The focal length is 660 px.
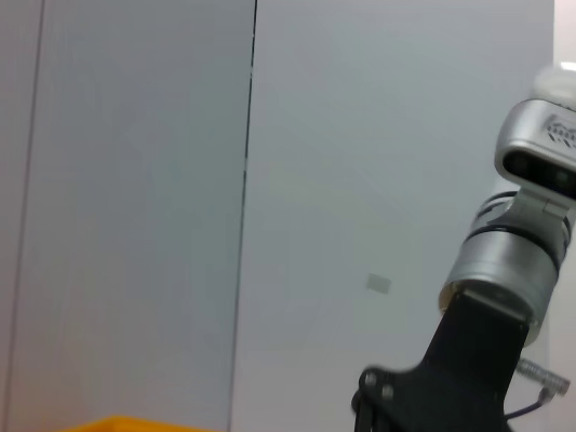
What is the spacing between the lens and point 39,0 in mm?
571

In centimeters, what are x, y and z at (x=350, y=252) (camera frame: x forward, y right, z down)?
(88.0, 8.4, 4.9)

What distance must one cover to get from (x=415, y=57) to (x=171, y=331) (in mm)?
475

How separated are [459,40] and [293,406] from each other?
0.531 meters

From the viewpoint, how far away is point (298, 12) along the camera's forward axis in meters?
0.938

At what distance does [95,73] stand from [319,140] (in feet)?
1.168

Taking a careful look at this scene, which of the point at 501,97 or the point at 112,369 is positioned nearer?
the point at 112,369

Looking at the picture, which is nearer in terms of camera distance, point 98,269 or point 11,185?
point 11,185

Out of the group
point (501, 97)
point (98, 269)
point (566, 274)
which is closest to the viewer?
point (98, 269)

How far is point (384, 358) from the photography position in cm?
85.2

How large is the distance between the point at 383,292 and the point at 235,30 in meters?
0.409

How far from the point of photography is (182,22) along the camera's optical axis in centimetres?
78.4

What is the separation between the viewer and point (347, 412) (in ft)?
2.821

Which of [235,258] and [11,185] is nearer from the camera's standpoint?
[11,185]

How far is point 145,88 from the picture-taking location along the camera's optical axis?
2.344 feet

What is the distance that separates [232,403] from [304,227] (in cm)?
26.3

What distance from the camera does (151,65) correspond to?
725 mm

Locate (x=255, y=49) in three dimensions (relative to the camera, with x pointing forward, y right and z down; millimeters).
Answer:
(955, -47, -242)

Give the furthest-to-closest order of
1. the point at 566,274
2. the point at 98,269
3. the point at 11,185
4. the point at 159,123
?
1. the point at 566,274
2. the point at 159,123
3. the point at 98,269
4. the point at 11,185

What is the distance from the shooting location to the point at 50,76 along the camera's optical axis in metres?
0.583

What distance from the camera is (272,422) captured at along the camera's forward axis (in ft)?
2.922

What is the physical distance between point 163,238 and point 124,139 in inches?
5.06

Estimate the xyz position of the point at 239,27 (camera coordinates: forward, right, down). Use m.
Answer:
(0.919, -0.068, -0.263)
